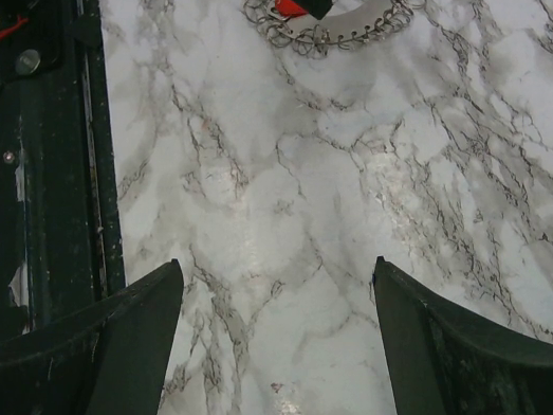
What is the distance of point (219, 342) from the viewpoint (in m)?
0.306

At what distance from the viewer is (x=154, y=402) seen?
0.397 ft

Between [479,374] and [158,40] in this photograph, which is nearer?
[479,374]

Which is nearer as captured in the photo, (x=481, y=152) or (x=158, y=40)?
(x=481, y=152)

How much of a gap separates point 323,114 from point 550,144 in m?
0.166

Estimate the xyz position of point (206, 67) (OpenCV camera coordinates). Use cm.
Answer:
(-6.2, -12.6, 37.8)

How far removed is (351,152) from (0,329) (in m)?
0.329

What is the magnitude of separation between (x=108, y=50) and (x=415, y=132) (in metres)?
0.305

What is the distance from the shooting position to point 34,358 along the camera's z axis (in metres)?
0.071

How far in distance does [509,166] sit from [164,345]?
263 mm

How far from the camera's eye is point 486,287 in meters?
0.268

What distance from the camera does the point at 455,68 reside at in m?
0.315

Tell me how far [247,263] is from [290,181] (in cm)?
7.1

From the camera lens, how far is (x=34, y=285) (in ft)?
1.187

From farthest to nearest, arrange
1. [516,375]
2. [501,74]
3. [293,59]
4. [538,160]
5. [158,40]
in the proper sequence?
1. [158,40]
2. [293,59]
3. [501,74]
4. [538,160]
5. [516,375]

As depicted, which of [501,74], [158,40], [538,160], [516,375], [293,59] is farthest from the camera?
[158,40]

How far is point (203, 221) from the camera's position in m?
0.337

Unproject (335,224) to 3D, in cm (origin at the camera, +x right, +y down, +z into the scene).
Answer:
(4.4, 1.3, 30.7)

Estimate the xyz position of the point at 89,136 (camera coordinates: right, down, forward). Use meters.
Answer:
(-0.177, -0.067, 0.400)

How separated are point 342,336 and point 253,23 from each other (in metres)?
0.279

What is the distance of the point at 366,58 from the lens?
0.338 meters

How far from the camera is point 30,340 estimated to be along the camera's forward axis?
3.34 inches

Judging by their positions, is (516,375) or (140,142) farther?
(140,142)
